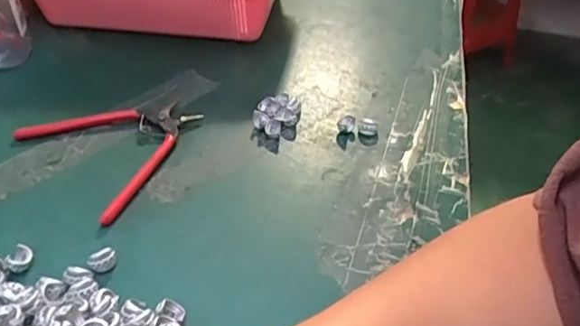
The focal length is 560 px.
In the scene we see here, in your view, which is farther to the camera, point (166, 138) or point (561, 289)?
point (166, 138)

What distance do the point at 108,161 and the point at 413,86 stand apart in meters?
0.29

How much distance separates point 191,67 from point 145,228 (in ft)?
0.74

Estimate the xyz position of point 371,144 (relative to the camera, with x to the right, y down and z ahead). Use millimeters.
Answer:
(70, -15, 474)

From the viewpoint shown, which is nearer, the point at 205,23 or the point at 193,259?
the point at 193,259

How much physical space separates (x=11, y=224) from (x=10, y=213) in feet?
0.04

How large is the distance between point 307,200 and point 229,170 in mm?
68

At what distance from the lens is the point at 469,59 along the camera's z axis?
2.11m

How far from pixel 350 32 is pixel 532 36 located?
174.5cm

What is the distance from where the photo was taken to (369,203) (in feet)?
1.36

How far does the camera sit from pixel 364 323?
25.2 centimetres

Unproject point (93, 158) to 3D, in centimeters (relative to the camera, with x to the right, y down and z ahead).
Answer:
(-15.9, -0.4, 45.4)

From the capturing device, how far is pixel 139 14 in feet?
1.89

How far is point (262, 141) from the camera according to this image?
18.55 inches

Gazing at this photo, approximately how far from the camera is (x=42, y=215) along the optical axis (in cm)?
40.1

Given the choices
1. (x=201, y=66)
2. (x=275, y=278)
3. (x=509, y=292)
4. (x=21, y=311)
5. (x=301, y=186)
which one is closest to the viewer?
(x=509, y=292)

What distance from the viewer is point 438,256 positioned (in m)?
0.29

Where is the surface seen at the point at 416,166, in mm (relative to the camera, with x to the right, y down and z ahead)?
(104, 3, 454)

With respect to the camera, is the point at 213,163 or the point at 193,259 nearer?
the point at 193,259

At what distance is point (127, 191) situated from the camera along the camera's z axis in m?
0.42

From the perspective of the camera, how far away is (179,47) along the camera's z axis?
1.956 feet

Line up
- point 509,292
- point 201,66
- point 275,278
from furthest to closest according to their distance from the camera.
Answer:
1. point 201,66
2. point 275,278
3. point 509,292

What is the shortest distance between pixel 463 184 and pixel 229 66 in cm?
26.1
